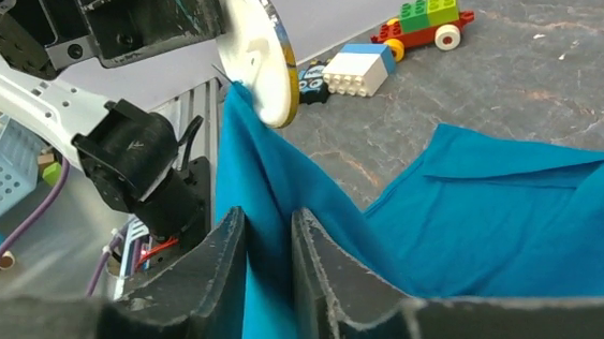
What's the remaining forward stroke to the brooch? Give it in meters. Around 0.016 meters
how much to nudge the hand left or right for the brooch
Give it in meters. 0.003 meters left
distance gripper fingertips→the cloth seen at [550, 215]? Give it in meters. Around 0.272 meters
